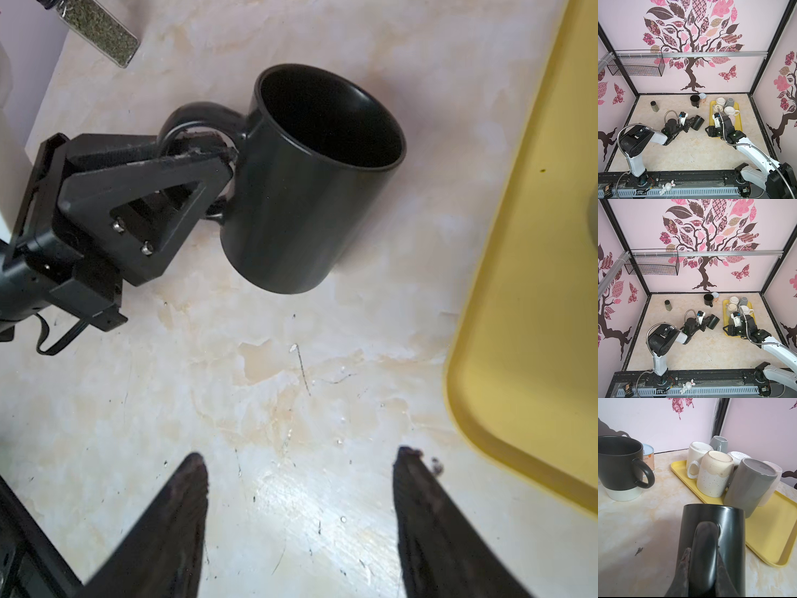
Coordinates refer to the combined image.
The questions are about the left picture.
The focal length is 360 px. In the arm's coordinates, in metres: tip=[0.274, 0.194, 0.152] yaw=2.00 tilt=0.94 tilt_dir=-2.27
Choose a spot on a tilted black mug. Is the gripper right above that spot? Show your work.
Tilted black mug: at (299, 202)
Where the gripper would land: (416, 432)
Offset right in the picture ≈ -0.022 m
Offset up in the picture ≈ 0.100 m
Picture right, in the arm's axes = (cos(yaw), sin(yaw)) = (cos(2.00), sin(2.00)) = (-0.416, 0.909)
Picture up, in the arm's axes = (-sin(yaw), cos(yaw)) = (-0.909, -0.416)
Move = offset right × picture right + offset up × picture up = -0.022 × (-0.416, 0.909) + 0.100 × (-0.909, -0.416) = (-0.082, -0.062) m
Goal = tip + move = (0.274, 0.194) + (-0.082, -0.062) = (0.192, 0.132) m
Length of the move = √((-0.082)² + (-0.062)²) = 0.103 m
Lined up (within 0.02 m)? 0.103 ≥ 0.02, so no
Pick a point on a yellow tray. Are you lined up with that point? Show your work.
Yellow tray: at (578, 414)
Where the gripper would land: (416, 432)
Offset right in the picture ≈ 0.078 m
Offset up in the picture ≈ 0.009 m
Picture right, in the arm's axes = (cos(yaw), sin(yaw)) = (cos(2.00), sin(2.00)) = (-0.416, 0.909)
Picture up, in the arm's axes = (-sin(yaw), cos(yaw)) = (-0.909, -0.416)
Move = offset right × picture right + offset up × picture up = 0.078 × (-0.416, 0.909) + 0.009 × (-0.909, -0.416) = (-0.041, 0.067) m
Goal = tip + move = (0.274, 0.194) + (-0.041, 0.067) = (0.233, 0.261) m
Length of the move = √((-0.041)² + 0.067²) = 0.079 m
Lined up (within 0.02 m)? 0.079 ≥ 0.02, so no
